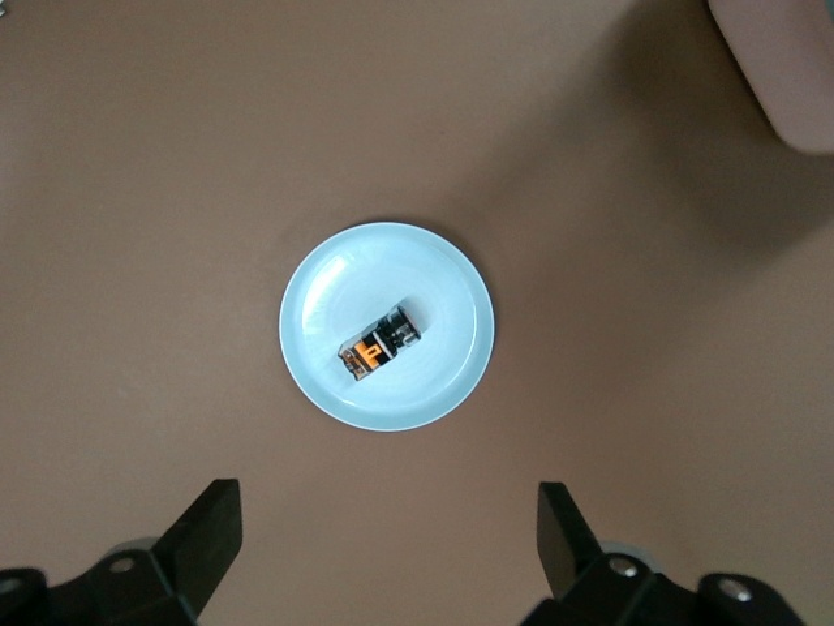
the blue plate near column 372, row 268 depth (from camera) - 43 cm
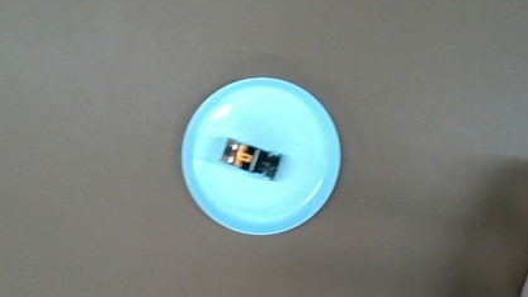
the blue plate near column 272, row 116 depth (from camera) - 58 cm
